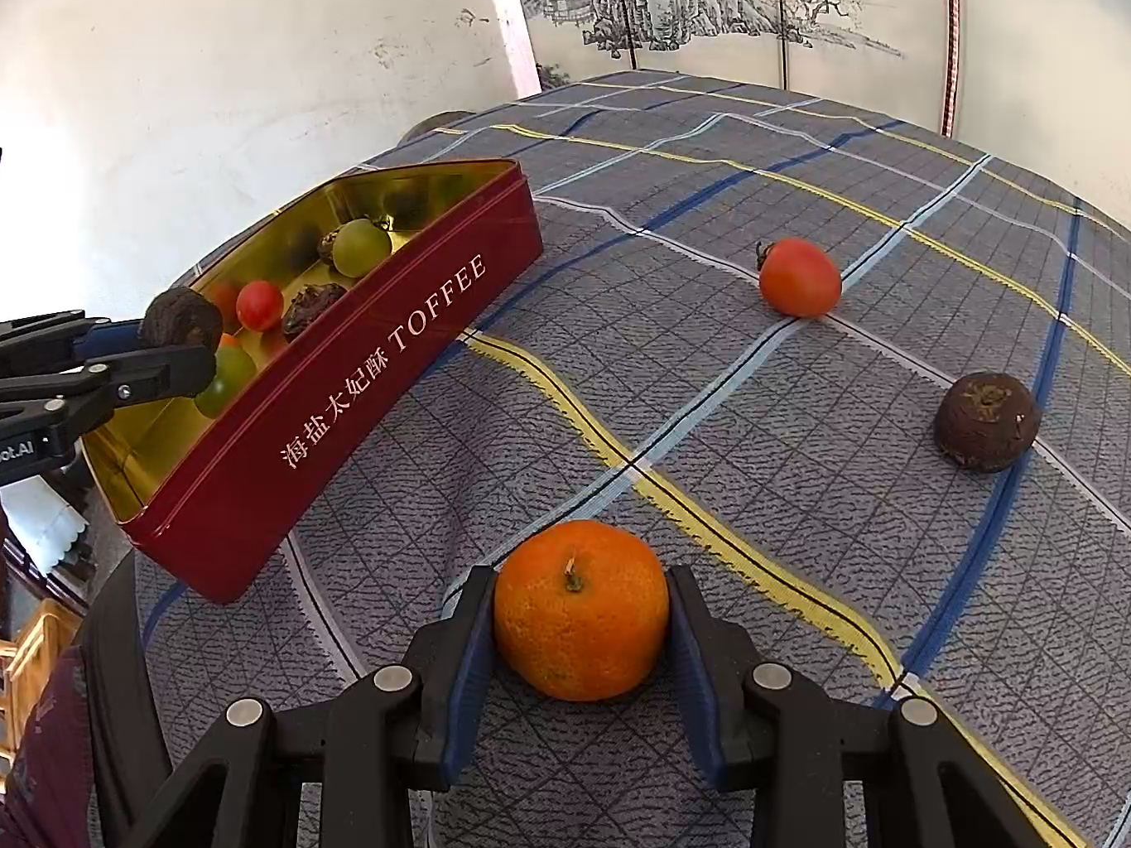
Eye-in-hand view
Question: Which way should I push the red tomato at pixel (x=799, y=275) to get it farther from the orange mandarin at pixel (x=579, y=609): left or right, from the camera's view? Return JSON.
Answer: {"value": "right"}

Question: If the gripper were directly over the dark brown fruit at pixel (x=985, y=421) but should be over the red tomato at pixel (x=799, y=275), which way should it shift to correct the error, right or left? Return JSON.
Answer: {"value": "left"}

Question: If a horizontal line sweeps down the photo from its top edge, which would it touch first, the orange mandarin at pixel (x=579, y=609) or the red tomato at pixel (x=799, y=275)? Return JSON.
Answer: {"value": "the red tomato"}

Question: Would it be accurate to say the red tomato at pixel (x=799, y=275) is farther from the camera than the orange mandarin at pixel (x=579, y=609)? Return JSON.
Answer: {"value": "yes"}

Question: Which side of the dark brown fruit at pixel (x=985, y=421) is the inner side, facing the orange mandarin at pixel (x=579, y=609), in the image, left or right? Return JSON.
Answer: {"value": "left"}

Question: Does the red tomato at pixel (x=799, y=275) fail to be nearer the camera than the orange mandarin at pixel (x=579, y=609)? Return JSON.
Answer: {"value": "yes"}

